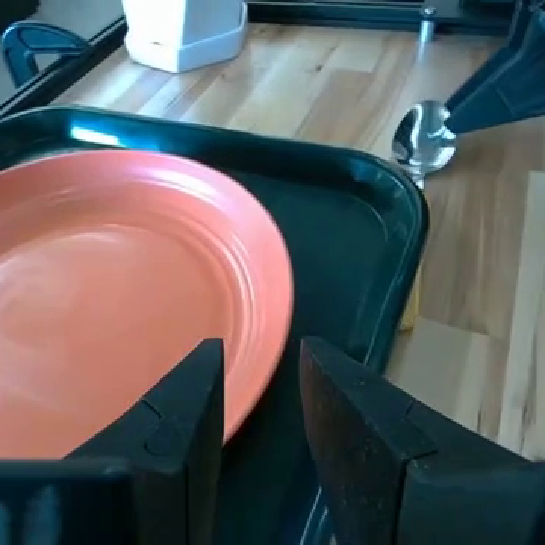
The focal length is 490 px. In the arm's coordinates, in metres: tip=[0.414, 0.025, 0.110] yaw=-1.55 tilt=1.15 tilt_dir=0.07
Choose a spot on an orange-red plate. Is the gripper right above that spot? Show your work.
Orange-red plate: pixel (38, 303)
Where the gripper would land: (284, 533)
Gap right in the image: about -0.130 m
Gap up in the image: about 0.126 m
Image right, in the arm's axes = (cos(yaw), sin(yaw)) = (cos(-1.55), sin(-1.55)) = (0.021, -1.000)
Image up, in the arm's axes = (-sin(yaw), cos(yaw)) = (1.000, 0.021)
Move = gap right * image right + gap up * image up = -0.130 * (0.021, -1.000) + 0.126 * (1.000, 0.021) = (0.123, 0.133) m
New position = tip + move = (0.414, 0.025) + (0.123, 0.133) = (0.537, 0.158) m
Distance to move = sqrt(0.123^2 + 0.133^2) = 0.181 m
Lined up (within 0.02 m)? 0.181 >= 0.02, so no
